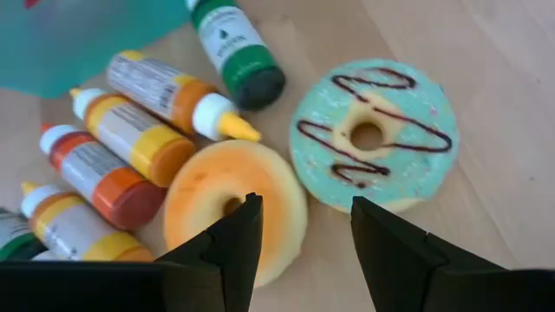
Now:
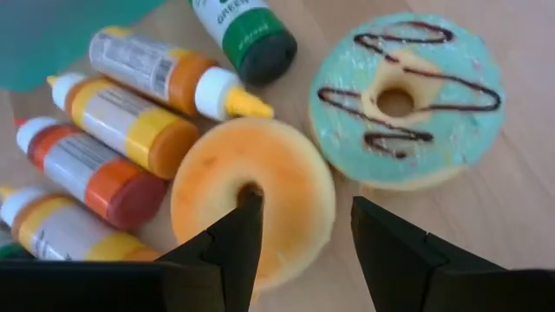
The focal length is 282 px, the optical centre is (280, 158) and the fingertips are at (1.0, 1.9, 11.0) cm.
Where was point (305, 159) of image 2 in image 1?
[282, 181]
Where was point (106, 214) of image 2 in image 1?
[109, 215]
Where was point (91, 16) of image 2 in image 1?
[113, 38]
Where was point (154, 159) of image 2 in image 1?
[154, 171]
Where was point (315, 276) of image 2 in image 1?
[288, 283]
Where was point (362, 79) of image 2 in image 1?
[335, 115]
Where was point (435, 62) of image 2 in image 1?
[399, 106]
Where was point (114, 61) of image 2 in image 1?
[128, 82]
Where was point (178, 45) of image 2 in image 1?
[183, 71]
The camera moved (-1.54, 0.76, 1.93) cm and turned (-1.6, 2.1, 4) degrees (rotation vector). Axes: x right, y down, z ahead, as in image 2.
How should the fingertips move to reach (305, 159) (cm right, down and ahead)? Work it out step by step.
Same point in image 1: (282, 181)
Lens distortion: small
Without the rotation = (282, 181) rotated by (1.6, -2.1, -4) degrees = (273, 173)
Shift in x = 273 - 305 = -32 px
Pixels from centre = 273 - 280 = -7 px
Depth = (focal length * move right - pixels from centre * move ahead) / shift = (282 * (-1.54) - (-7) * 1.93) / (-32) = (-434.28 - (-13.51)) / (-32) = -420.77 / (-32) = 13.1 cm
Right of the camera = (x - centre x) * depth / focal length = (305 - 280) * 13.1 / 282 = 1.2 cm
Down from the camera = (y - centre y) * depth / focal length = (159 - 158) * 13.1 / 282 = 0.0 cm
Offset = (right, down, depth) - fingertips = (1.2, 0.0, 13.1) - (1.0, 1.9, 11.0) = (0.2, -1.9, 2.1) cm
Between the fingers? no
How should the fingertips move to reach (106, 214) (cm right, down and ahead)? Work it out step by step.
Same point in image 1: (109, 215)
Lens distortion: small
Without the rotation = (109, 215) rotated by (1.6, -2.1, -4) degrees = (100, 220)
Shift in x = 100 - 106 = -6 px, too small to triangulate
Estimated depth: about 14.7 cm
Right of the camera = (x - centre x) * depth / focal length = (106 - 280) * 14.7 / 282 = -9.1 cm
Down from the camera = (y - centre y) * depth / focal length = (214 - 158) * 14.7 / 282 = 2.9 cm
Offset = (right, down, depth) - fingertips = (-9.1, 2.9, 14.7) - (1.0, 1.9, 11.0) = (-10.1, 1.0, 3.7) cm
Between the fingers? no
